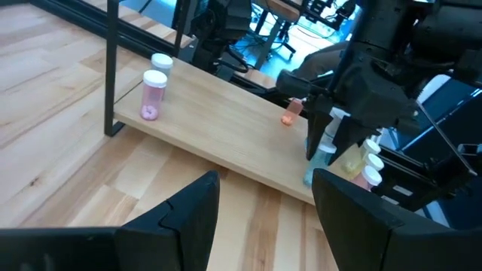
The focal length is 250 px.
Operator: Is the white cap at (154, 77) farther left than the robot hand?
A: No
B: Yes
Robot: B: Yes
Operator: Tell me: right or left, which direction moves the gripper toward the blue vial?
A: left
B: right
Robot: B: right
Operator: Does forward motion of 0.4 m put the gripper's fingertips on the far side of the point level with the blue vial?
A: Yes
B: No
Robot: A: Yes
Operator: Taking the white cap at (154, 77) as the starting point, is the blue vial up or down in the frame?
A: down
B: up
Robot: A: down
